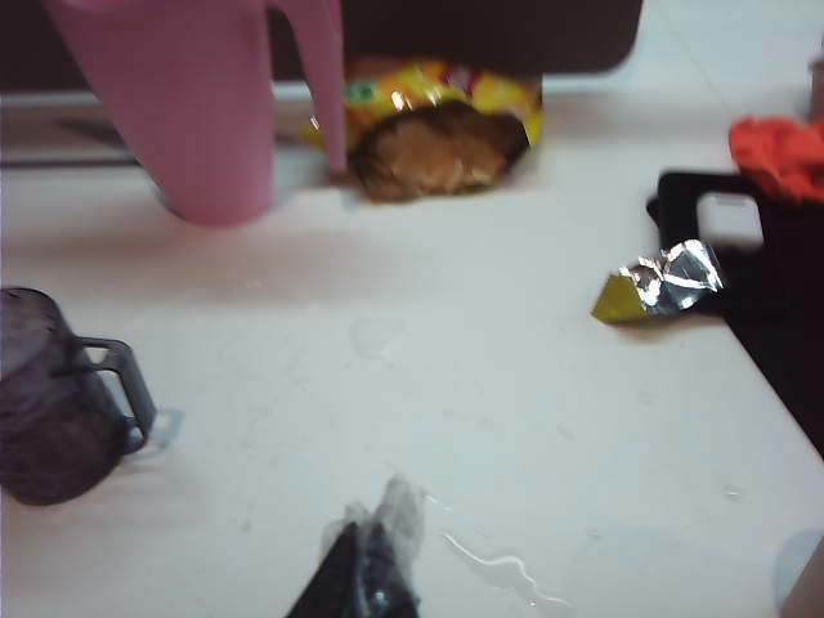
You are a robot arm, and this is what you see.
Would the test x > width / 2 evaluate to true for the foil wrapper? yes
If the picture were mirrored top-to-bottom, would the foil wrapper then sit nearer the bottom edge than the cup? yes
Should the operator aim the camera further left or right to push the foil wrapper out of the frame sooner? left
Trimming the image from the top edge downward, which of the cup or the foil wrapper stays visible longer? the cup
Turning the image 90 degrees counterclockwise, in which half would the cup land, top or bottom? bottom
